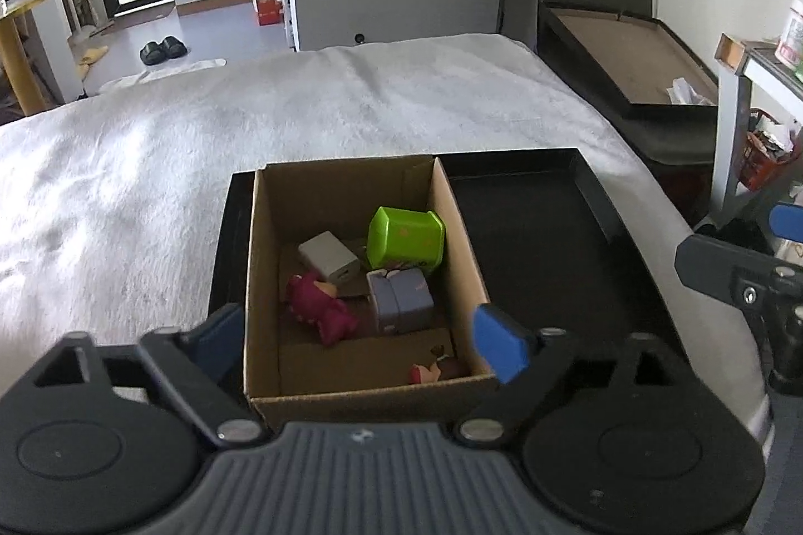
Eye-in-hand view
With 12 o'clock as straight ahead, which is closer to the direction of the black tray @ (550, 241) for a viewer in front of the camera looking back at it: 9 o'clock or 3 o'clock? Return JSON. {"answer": "9 o'clock"}
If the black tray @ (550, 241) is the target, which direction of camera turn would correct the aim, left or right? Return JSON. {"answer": "right"}
